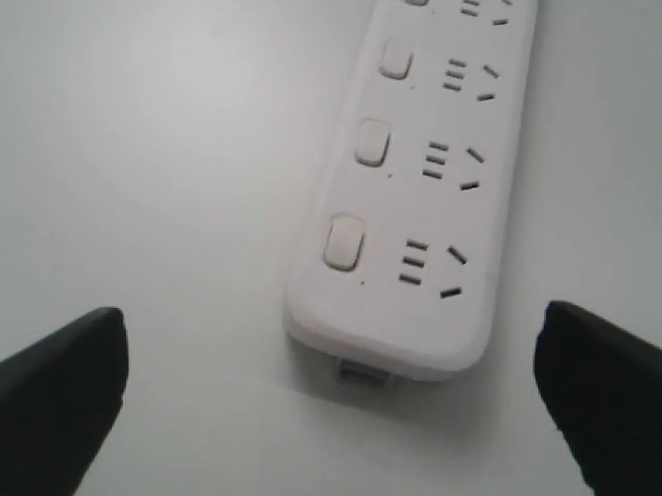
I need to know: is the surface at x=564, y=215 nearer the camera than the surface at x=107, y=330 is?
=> No.
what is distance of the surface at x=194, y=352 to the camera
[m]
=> 0.184
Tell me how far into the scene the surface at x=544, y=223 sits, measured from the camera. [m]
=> 0.215
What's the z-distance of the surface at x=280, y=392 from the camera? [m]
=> 0.180
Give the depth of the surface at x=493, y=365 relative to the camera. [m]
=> 0.189
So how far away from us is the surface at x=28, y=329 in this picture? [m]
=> 0.184
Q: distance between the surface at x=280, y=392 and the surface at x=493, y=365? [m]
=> 0.079
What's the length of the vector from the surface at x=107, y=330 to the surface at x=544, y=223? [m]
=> 0.175
